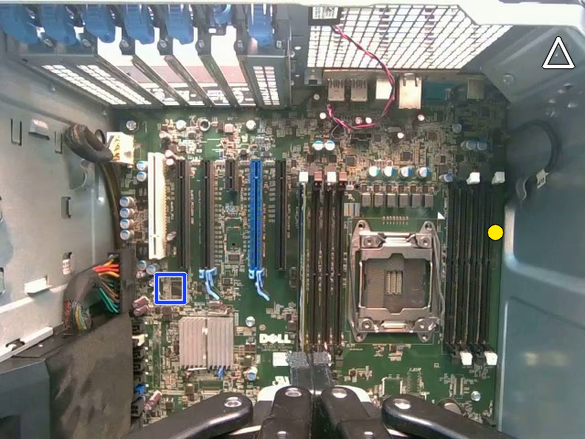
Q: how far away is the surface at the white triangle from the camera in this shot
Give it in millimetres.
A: 188 millimetres
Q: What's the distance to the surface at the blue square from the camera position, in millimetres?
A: 310 millimetres
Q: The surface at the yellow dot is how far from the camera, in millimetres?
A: 304 millimetres
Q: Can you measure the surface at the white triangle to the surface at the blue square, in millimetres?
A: 311 millimetres
